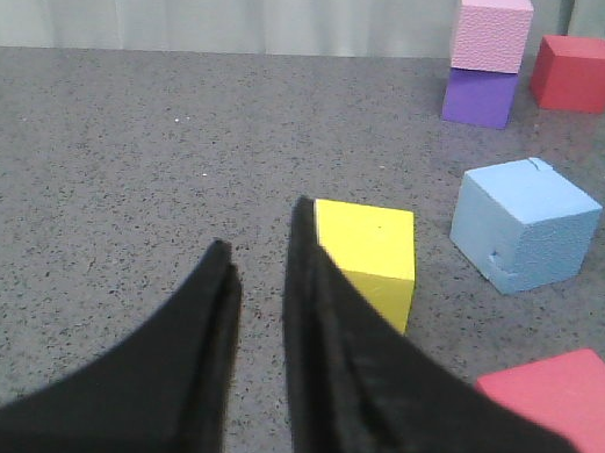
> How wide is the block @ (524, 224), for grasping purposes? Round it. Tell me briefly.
Maybe 4 in.
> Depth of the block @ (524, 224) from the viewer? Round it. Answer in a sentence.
It's 13 in away.
